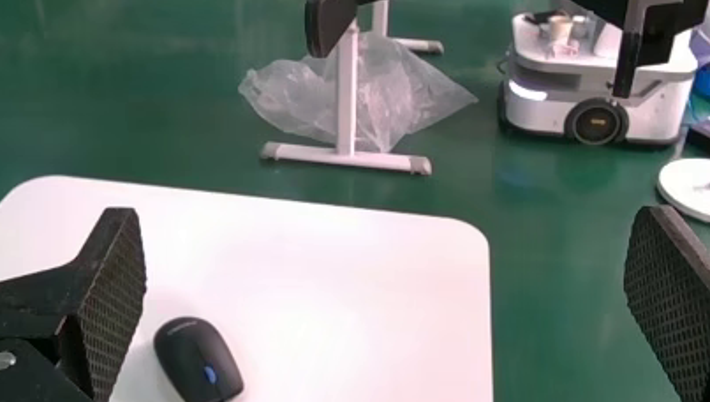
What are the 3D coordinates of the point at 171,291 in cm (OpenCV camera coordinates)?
(-18.7, 9.3, 78.2)

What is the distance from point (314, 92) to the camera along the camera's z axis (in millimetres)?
2615

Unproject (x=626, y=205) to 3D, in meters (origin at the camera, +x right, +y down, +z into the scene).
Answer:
(0.776, 0.012, 2.208)

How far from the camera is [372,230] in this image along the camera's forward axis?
892 millimetres

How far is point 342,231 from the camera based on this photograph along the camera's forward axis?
88.4cm

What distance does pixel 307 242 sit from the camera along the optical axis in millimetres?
863

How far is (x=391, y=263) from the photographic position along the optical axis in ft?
2.762

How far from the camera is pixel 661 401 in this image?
158.4 centimetres

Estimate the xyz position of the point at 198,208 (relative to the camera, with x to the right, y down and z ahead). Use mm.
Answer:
(-185, 9, 903)

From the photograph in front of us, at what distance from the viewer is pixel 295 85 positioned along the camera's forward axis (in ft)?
8.672

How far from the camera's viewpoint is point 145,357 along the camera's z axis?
0.708 meters

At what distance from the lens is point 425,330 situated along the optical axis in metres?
0.760

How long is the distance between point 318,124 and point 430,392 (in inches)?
77.78

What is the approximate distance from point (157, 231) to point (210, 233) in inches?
2.34
